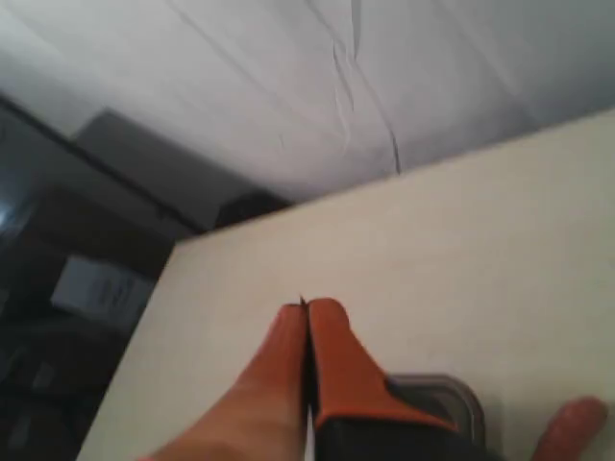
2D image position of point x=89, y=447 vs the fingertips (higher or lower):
lower
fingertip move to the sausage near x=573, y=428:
207 millimetres to the right, 213 millimetres down, 185 millimetres forward
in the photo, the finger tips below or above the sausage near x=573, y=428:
above
